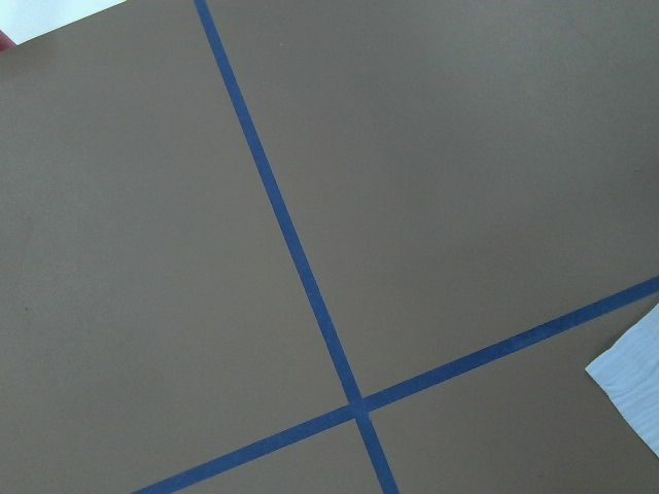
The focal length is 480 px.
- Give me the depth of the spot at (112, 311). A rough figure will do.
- The depth of the spot at (112, 311) is 36cm.
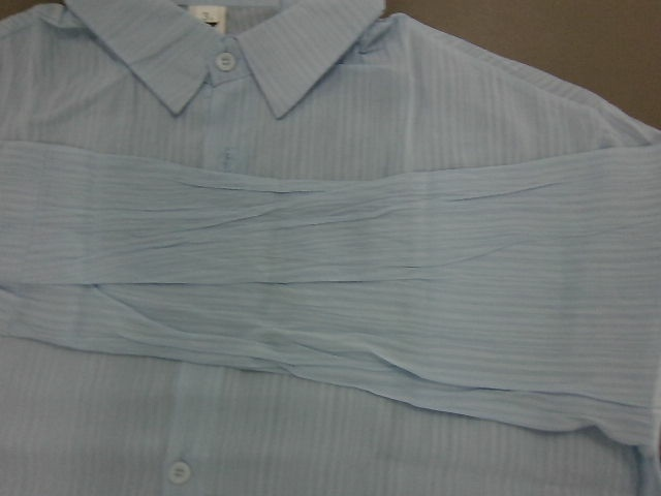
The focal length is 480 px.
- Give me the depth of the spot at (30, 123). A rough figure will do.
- The depth of the spot at (30, 123) is 31cm.
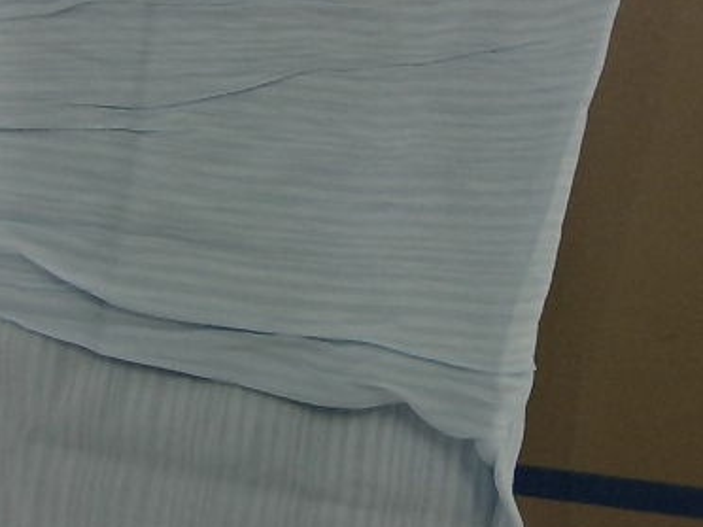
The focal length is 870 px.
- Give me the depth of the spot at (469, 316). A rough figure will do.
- The depth of the spot at (469, 316) is 28cm.
